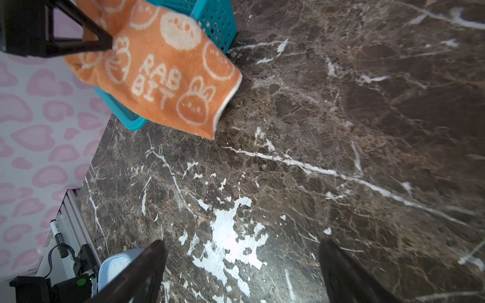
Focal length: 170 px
> fingers to the orange towel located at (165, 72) how far
0.206 m.
> What planar nudge makes the fingers point straight at the teal basket located at (213, 14)?
Correction is 0.038 m to the left and 0.143 m up.
